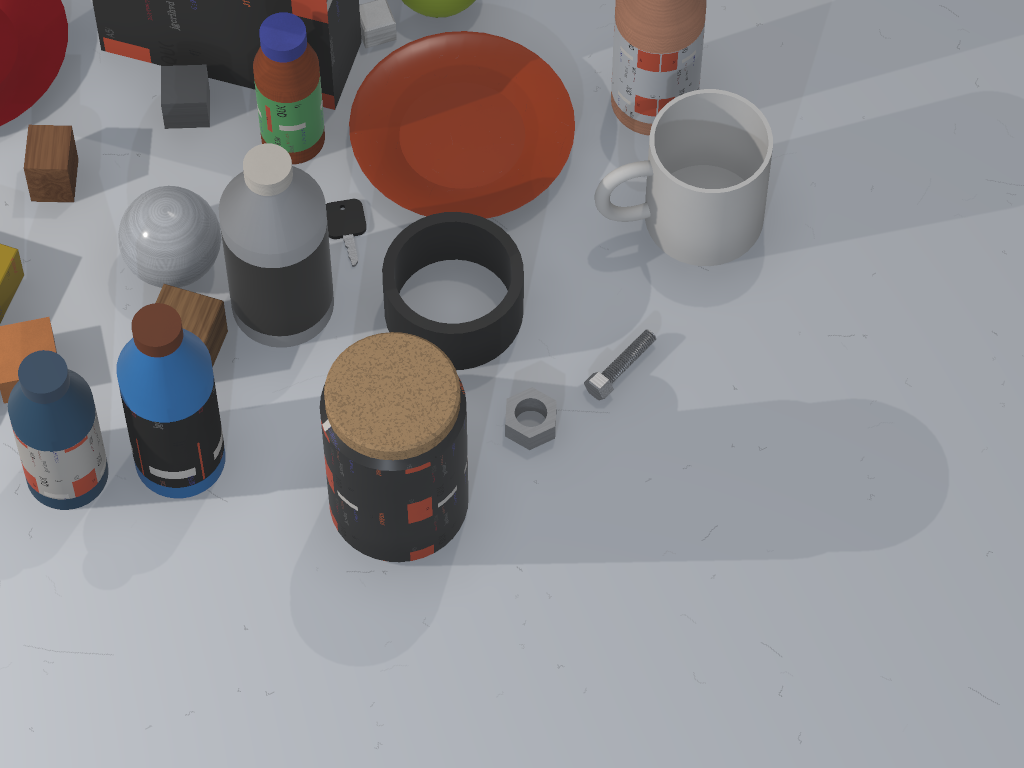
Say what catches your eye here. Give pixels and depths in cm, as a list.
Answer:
- key (346,223): 230.6 cm
- cube (185,96): 232.2 cm

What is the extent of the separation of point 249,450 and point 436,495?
164 mm

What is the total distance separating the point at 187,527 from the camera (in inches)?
86.71

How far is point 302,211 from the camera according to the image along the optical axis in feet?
7.078

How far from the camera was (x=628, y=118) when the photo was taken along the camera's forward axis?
7.666 feet

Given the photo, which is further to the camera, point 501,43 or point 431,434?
point 501,43

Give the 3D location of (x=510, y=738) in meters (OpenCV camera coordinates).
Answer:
(-0.001, 0.217, 2.133)

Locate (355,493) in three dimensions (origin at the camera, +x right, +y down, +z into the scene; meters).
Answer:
(-0.095, 0.066, 2.116)

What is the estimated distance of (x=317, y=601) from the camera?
2.178 meters

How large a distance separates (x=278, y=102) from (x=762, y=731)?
51.7 centimetres

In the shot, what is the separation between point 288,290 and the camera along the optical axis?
2.203 m

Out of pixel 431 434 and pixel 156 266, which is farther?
pixel 156 266

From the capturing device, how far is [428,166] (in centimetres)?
232.7

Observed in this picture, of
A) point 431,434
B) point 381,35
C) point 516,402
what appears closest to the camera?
point 431,434

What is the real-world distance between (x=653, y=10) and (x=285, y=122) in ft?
0.836

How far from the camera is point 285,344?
2.262m

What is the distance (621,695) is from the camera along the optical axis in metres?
2.147

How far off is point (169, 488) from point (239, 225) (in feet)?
0.577
